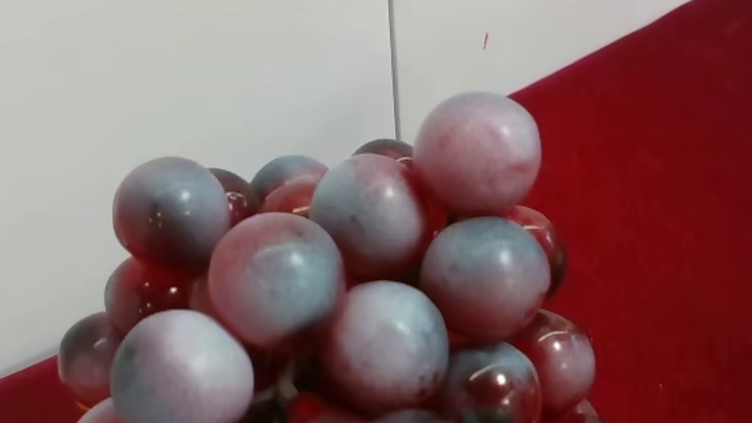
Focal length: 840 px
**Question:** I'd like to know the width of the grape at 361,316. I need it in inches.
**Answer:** 0.6 inches.

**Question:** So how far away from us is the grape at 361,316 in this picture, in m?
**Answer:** 0.109 meters.

